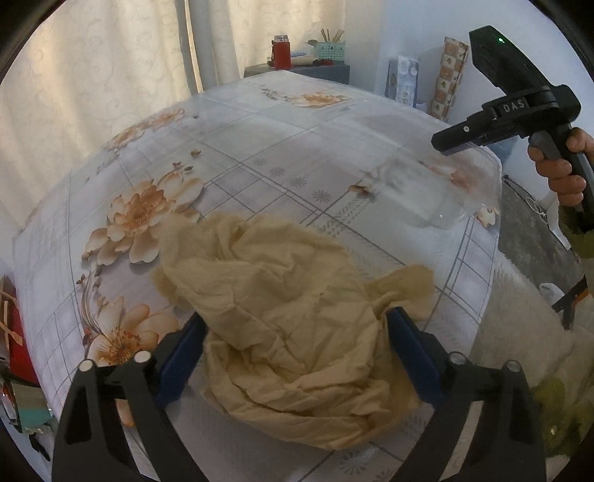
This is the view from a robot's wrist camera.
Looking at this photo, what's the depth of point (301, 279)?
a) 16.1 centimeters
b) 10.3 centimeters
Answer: b) 10.3 centimeters
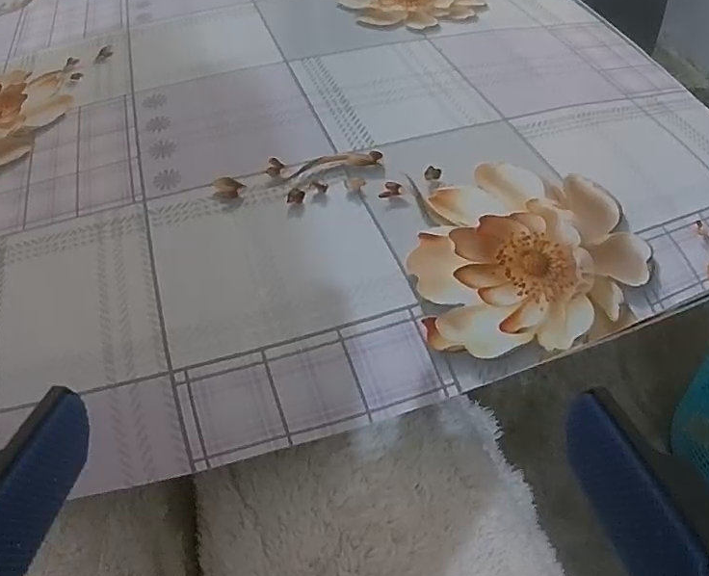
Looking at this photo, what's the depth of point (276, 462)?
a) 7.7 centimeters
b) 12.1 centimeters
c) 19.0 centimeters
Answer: c) 19.0 centimeters
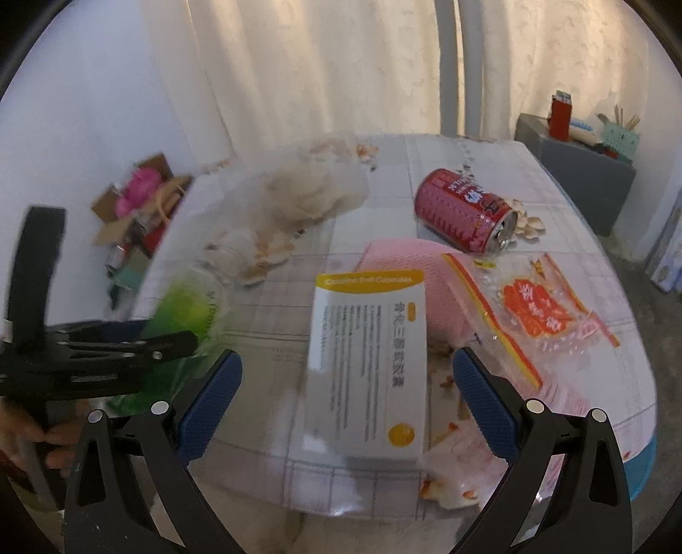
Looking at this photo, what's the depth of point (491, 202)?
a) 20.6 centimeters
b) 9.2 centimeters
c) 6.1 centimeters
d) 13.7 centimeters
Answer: a) 20.6 centimeters
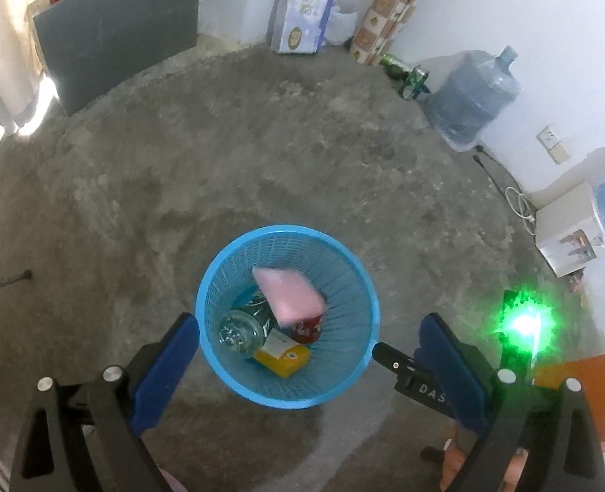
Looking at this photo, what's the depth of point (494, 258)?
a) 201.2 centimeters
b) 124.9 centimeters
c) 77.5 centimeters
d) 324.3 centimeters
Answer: c) 77.5 centimeters
